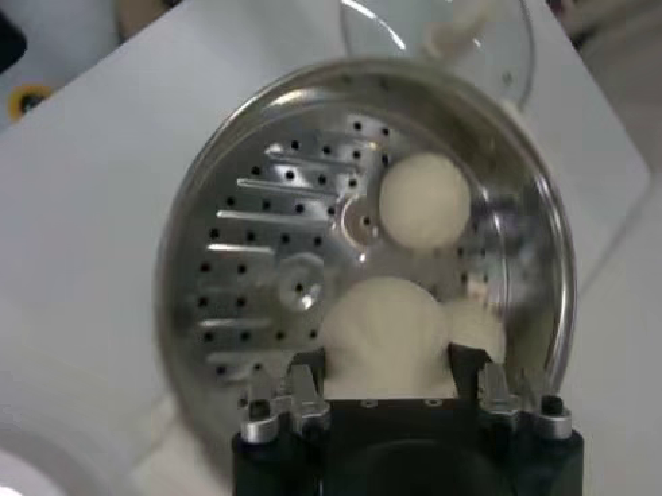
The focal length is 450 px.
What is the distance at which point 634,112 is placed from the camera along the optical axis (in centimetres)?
88.7

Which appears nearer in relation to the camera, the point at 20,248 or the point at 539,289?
the point at 539,289

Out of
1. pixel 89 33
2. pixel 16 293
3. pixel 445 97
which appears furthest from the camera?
pixel 89 33

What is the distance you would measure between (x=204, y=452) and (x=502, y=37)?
1.999 feet

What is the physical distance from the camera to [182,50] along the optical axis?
460mm

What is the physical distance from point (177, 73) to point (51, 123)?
12.1 cm

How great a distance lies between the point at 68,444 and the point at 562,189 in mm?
657

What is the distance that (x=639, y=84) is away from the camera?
3.145 ft

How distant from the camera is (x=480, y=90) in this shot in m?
0.302

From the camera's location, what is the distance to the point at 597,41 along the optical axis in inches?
46.14

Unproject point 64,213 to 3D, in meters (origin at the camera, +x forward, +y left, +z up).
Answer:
(0.417, 0.237, 0.030)

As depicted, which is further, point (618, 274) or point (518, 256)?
point (618, 274)

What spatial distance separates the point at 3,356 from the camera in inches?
15.58

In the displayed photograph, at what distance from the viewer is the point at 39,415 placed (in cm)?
40.2

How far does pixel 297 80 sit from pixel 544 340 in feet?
0.858

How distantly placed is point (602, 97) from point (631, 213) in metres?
0.188

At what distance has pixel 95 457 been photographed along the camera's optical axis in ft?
1.356

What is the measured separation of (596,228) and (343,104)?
49.7 cm

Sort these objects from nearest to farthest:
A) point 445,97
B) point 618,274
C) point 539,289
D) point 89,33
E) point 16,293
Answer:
point 445,97 → point 539,289 → point 16,293 → point 618,274 → point 89,33

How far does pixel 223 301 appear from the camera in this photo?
0.310 meters

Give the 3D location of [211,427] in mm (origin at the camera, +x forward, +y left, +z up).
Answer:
(275, 73, -110)

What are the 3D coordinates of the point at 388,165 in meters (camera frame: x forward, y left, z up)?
(0.357, -0.047, 0.067)
